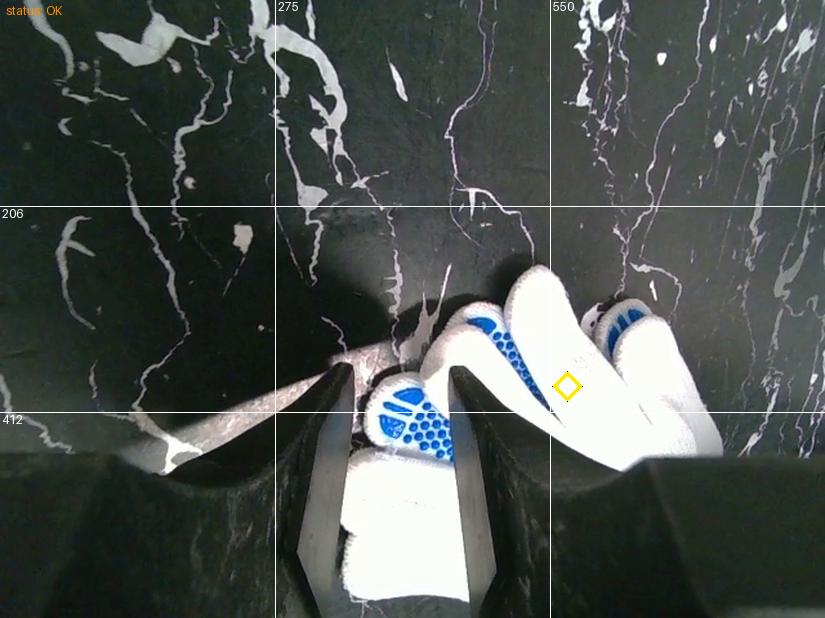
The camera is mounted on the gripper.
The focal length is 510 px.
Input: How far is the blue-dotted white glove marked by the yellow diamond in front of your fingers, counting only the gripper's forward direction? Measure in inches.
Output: 0.5 inches
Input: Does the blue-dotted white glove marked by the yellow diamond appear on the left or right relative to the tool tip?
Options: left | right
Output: right
